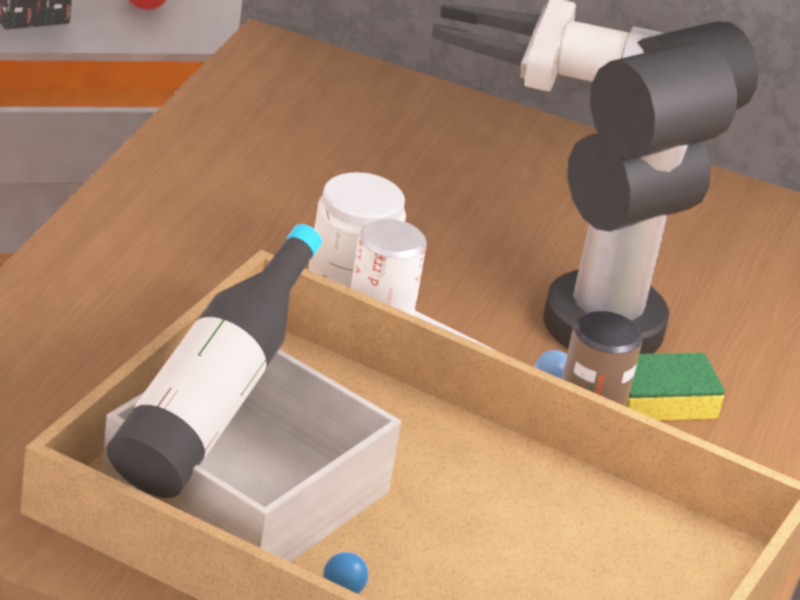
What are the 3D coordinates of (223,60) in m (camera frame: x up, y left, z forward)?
(0.278, 0.205, 2.994)

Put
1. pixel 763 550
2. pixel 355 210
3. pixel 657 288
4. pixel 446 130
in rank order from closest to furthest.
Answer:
pixel 763 550
pixel 355 210
pixel 657 288
pixel 446 130

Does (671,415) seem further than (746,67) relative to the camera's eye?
No

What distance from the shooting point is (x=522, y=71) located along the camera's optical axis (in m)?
2.716

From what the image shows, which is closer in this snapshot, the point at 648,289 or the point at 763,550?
the point at 763,550

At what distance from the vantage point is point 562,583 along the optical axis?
90.83 inches

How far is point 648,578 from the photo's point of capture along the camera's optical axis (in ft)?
7.645

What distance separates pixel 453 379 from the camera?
8.166 feet

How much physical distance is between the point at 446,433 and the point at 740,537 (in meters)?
0.296

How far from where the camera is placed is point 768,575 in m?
2.274

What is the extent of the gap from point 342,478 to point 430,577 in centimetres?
11.8

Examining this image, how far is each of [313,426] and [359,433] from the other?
2.20 inches

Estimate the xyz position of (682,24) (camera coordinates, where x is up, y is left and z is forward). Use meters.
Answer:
(0.308, -0.316, 2.883)

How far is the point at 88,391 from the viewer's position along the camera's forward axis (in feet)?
8.014

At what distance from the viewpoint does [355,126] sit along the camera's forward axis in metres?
2.914

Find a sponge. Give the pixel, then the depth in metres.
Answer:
(676, 387), 2.525 metres

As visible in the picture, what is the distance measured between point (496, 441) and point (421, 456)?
81mm

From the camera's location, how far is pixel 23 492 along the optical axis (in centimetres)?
227.0
